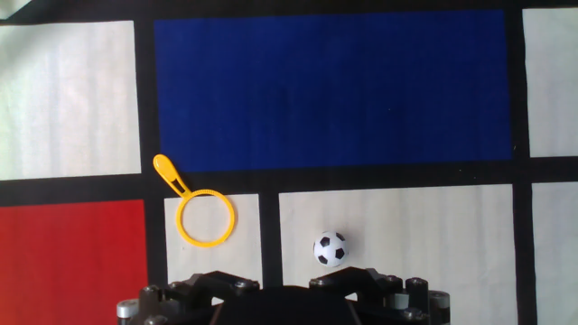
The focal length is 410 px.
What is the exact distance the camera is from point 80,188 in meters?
0.42

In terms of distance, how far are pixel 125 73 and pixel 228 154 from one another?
0.440ft

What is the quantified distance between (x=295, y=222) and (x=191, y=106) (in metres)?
0.16

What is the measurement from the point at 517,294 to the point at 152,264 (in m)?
0.38

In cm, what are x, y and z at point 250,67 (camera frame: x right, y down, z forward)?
(-4.3, -9.5, 42.2)

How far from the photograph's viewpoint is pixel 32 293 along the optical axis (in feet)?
1.36

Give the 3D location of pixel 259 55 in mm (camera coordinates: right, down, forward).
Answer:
(-33, -107, 422)

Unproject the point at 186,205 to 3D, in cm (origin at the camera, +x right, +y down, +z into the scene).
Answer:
(-10.8, 4.8, 42.0)

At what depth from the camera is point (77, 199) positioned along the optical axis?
417mm

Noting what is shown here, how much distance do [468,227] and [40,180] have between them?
0.44m

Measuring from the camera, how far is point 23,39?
41.6 cm

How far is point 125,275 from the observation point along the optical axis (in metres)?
0.42

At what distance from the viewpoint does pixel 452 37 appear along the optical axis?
427mm

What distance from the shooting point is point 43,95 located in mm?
416

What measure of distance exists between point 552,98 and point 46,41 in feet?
1.72

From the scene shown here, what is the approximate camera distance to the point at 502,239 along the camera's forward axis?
42.7 centimetres

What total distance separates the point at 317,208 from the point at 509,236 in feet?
0.67

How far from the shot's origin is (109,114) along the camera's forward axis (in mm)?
418
